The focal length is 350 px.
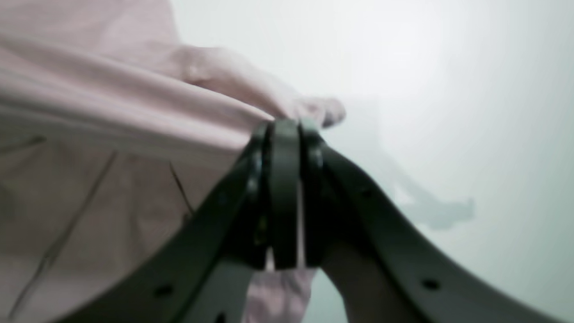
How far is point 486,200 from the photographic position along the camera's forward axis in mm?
265

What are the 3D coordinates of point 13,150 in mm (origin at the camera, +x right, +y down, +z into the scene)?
(-165, -6, 213)

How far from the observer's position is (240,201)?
0.081 metres

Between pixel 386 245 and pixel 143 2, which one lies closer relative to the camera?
pixel 386 245

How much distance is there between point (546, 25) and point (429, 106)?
13.4 centimetres

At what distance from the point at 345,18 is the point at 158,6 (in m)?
0.135

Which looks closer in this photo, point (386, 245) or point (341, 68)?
point (386, 245)

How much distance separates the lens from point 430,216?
10.13 inches

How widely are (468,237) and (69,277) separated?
26.8 cm

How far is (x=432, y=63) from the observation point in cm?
27.1

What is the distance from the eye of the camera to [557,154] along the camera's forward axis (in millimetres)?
277

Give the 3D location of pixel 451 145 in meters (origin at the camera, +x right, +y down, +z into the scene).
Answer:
(0.126, -0.013, 0.266)

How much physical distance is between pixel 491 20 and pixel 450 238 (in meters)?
0.181

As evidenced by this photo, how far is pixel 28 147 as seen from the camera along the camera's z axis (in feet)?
0.703

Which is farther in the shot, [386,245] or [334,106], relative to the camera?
[334,106]

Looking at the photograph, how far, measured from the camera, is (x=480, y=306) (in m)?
0.052

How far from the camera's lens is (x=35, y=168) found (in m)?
0.214

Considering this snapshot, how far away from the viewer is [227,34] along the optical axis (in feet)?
0.823

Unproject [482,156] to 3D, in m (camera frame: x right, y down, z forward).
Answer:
(0.152, -0.004, 0.268)

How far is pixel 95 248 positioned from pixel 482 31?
12.66 inches
